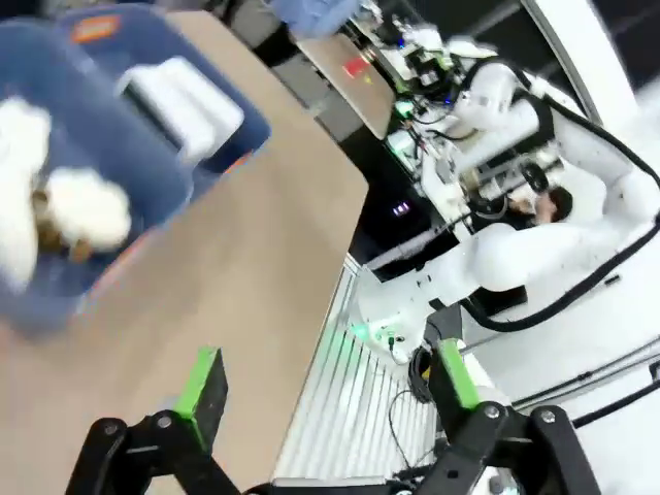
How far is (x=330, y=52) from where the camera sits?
1.860m

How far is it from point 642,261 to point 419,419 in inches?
95.48

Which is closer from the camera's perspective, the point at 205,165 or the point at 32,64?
the point at 32,64

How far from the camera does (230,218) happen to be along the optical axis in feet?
1.571

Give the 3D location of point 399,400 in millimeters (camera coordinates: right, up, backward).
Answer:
(168, -355, -842)

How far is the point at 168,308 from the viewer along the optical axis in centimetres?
34.6

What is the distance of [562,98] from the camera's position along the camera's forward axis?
633mm

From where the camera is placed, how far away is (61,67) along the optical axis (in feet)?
0.884

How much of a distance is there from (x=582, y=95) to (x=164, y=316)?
14.275 feet

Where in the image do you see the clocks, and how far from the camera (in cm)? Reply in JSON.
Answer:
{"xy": [180, 98], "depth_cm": 37.8}

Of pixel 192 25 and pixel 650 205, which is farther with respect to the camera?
pixel 192 25

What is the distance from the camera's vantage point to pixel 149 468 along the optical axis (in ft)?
0.288

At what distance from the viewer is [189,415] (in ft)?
0.326

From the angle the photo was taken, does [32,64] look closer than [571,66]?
Yes

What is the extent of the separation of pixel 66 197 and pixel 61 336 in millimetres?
114

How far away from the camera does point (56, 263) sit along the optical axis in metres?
0.265

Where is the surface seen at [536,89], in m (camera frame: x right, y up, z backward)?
(0.436, 0.345, -0.651)

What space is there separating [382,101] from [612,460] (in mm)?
2499
